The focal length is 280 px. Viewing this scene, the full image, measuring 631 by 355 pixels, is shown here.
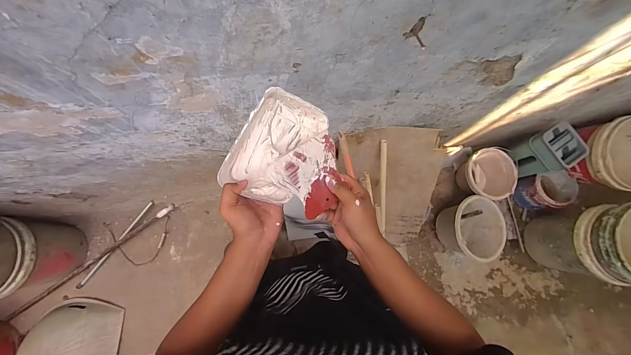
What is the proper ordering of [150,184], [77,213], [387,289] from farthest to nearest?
1. [77,213]
2. [150,184]
3. [387,289]

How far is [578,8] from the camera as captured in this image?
51.6cm

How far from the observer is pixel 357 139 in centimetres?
97.8

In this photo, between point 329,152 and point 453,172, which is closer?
point 329,152

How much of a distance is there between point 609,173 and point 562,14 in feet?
3.673

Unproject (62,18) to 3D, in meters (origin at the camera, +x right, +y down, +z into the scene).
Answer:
(-0.314, -0.197, 0.346)

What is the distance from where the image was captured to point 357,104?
75.6 centimetres

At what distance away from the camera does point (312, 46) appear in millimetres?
480

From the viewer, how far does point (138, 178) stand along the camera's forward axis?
1.032 meters

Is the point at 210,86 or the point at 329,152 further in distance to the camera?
the point at 210,86

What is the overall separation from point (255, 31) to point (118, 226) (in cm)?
155.5

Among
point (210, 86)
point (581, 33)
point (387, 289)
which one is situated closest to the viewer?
point (387, 289)

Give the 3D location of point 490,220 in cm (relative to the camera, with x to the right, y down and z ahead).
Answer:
(88.9, 21.7, 141.4)

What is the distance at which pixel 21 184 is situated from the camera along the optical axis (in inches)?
34.00

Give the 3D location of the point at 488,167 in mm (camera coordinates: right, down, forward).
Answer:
(920, -54, 1479)

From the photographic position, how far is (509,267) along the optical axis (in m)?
1.532

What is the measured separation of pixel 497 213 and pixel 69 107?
5.439 feet

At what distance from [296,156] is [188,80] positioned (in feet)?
0.859

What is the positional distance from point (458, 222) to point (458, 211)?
0.059m

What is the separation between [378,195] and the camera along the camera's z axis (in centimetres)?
114.7

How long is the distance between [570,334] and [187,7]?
87.10 inches

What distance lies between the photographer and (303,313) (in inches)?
16.11
